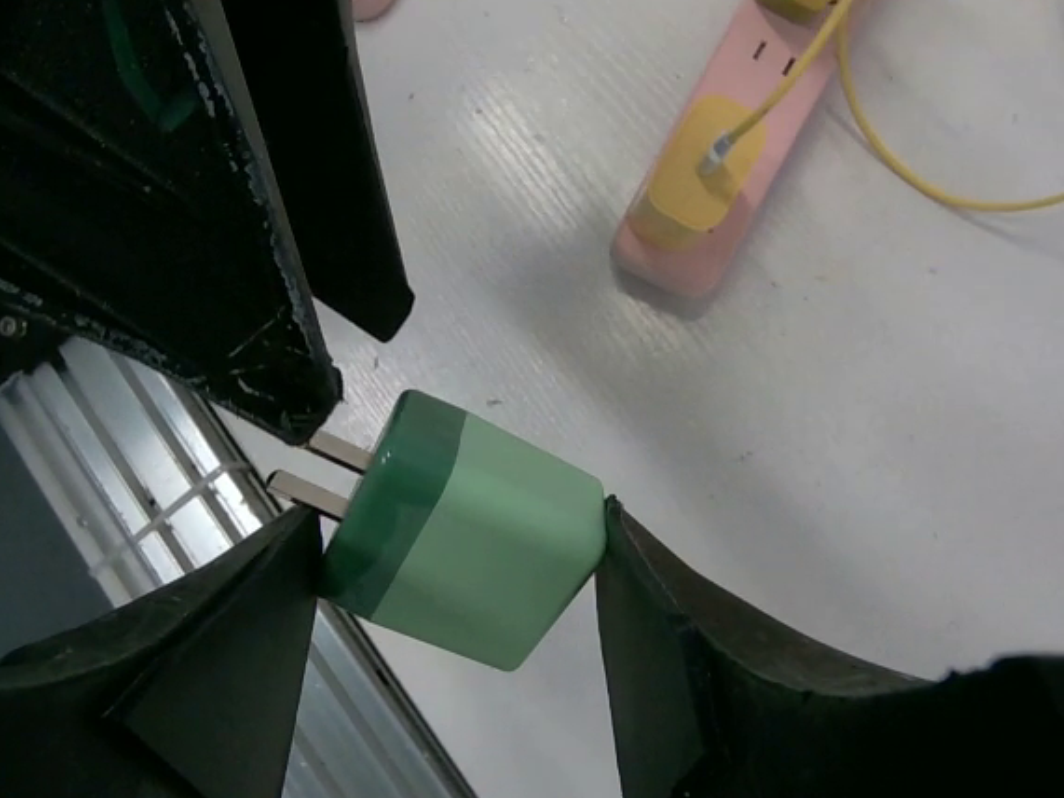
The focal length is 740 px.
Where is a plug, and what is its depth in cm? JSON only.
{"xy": [470, 536], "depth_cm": 12.6}
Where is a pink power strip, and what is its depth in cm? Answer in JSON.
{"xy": [763, 41], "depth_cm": 27.8}
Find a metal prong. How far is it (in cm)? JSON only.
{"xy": [287, 485], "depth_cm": 13.7}
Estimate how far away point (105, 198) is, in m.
0.102
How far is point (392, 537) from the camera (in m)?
0.127
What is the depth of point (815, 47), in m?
0.205
